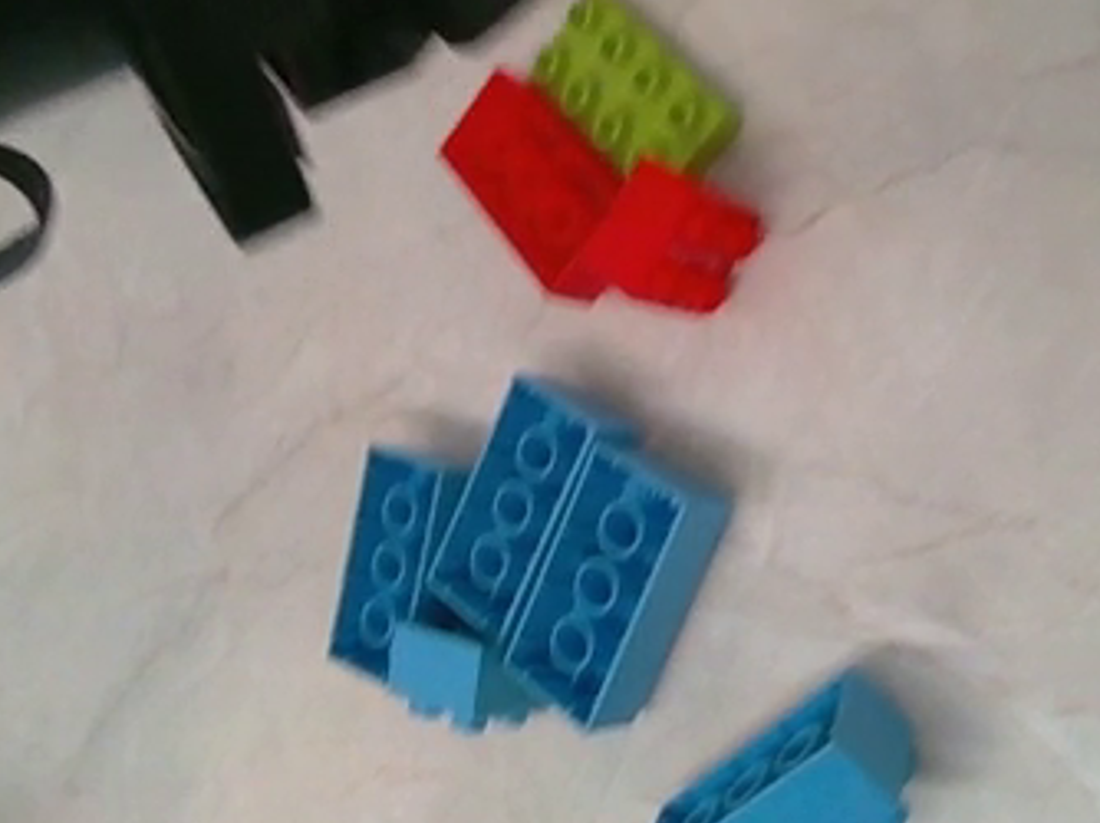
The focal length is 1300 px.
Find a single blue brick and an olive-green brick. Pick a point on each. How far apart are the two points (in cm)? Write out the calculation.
Single blue brick: pixel (775, 808), depth ≈ 26.6 cm
Olive-green brick: pixel (637, 77), depth ≈ 34.0 cm
Difference in the image plane ≈ 16.8 cm
Depth difference = 34.0 − 26.6 = 7.4 cm
Total distance = √(difference in the image plane² + depth difference²) = √(16.8² + 7.4²) = 18.4 cm
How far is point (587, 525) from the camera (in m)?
0.326
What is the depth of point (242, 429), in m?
0.449
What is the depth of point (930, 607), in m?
0.286
